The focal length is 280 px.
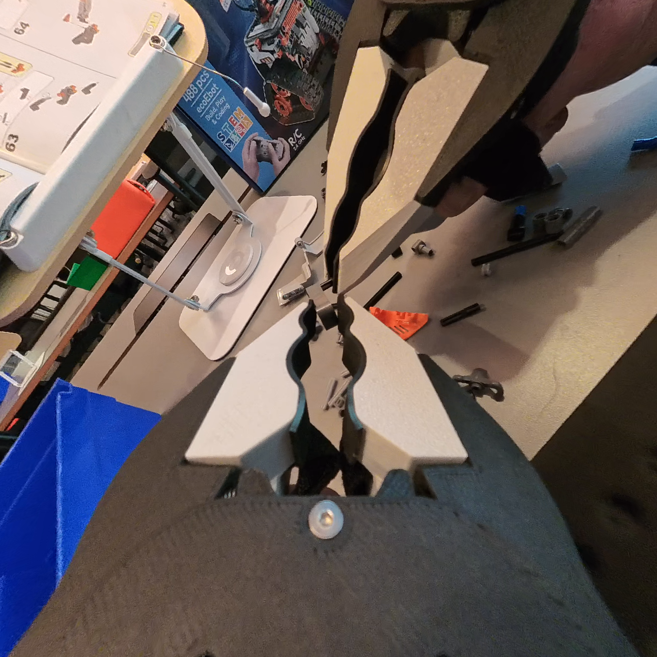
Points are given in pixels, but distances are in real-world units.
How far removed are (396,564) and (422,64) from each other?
168 millimetres

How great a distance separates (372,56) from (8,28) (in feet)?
1.050

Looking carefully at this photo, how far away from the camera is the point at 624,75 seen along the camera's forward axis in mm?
106

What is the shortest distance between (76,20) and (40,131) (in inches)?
4.48

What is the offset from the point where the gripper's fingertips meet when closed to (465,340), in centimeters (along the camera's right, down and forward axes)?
(8.1, 2.3, 1.1)

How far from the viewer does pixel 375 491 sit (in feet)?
0.472

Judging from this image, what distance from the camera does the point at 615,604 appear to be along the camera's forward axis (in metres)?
0.084

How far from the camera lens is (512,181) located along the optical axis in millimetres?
108

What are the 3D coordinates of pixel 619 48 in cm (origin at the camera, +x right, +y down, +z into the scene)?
(9.5, -9.1, 9.0)

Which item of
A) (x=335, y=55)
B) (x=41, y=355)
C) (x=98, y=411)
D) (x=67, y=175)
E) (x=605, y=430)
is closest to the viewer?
(x=605, y=430)

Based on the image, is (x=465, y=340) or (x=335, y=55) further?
(x=335, y=55)

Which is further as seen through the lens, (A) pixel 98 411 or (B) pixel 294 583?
(A) pixel 98 411

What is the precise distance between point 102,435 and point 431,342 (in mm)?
264

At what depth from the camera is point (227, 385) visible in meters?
0.082

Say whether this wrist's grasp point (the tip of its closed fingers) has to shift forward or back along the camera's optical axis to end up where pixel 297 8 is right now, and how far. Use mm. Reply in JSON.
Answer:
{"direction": "forward", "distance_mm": 174}

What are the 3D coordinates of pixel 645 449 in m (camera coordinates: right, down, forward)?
(0.107, 0.041, 0.093)

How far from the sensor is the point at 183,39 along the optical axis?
0.248 meters

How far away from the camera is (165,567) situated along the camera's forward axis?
4.3 cm

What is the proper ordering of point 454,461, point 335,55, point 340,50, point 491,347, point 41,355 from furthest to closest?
1. point 41,355
2. point 335,55
3. point 491,347
4. point 340,50
5. point 454,461

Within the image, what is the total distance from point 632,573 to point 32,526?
0.452 m

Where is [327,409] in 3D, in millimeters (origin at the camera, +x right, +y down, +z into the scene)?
(0, 58, 198)

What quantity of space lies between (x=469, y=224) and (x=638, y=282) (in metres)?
0.095

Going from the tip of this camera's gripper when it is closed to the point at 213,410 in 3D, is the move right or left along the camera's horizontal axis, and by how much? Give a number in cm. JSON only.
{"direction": "left", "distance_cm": 3.1}

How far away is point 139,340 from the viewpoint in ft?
1.543

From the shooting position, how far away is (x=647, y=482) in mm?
90

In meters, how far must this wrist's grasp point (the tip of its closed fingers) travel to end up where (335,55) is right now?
0.410

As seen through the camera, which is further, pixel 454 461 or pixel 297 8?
pixel 297 8
